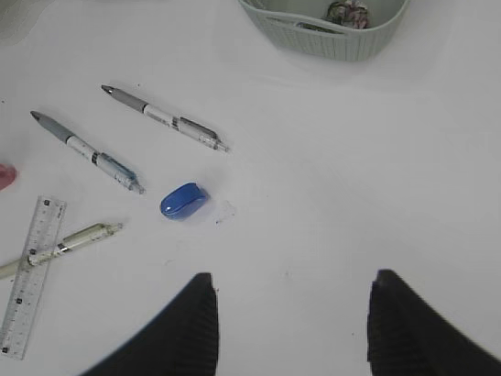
Q: Which one's closer to the fingers, the ruler or the blue sharpener?
A: the blue sharpener
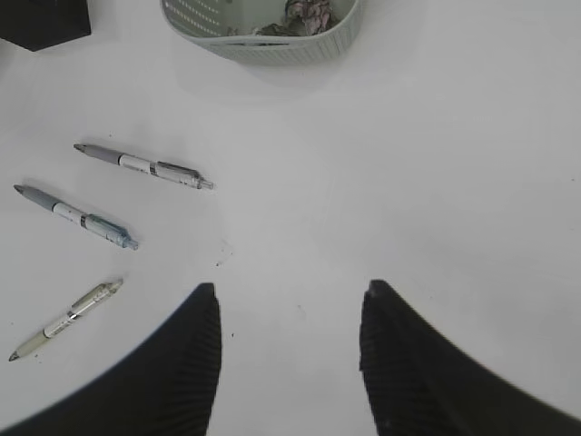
Q: Which one's closer to the fingers, the basket @ (271, 45) or the pens @ (64, 321)?
A: the basket
